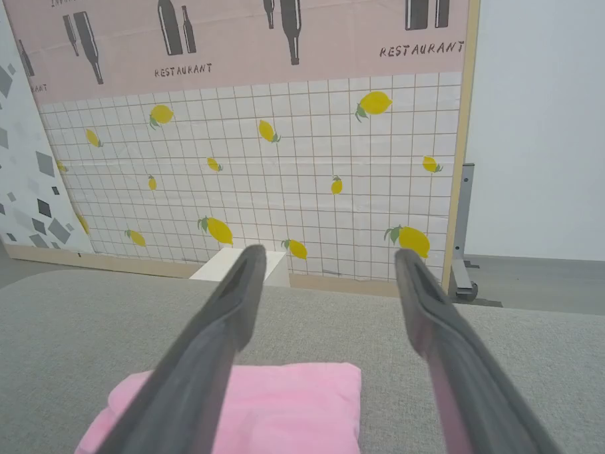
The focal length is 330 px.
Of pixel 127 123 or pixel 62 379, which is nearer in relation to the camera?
pixel 62 379

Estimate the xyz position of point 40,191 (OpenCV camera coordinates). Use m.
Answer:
(-0.961, -0.131, 1.230)

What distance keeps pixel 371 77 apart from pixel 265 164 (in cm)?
35.0

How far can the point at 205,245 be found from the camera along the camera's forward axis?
3.588 feet

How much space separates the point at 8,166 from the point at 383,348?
150.9 cm

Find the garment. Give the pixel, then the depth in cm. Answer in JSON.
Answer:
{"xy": [291, 406], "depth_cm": 22.7}

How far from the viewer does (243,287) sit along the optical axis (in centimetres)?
8.9

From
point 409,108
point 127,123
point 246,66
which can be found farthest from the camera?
point 127,123

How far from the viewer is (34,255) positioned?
4.653 ft

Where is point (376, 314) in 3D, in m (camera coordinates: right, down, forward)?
(0.087, 0.102, 0.379)

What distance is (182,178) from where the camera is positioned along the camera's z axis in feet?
3.30

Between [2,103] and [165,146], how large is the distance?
0.65 meters

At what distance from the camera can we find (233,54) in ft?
2.65

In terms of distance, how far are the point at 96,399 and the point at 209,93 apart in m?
0.76

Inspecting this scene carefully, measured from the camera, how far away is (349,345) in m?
0.33

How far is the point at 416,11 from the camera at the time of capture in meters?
0.66

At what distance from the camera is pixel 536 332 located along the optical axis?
0.33 m

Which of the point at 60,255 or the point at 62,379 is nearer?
the point at 62,379
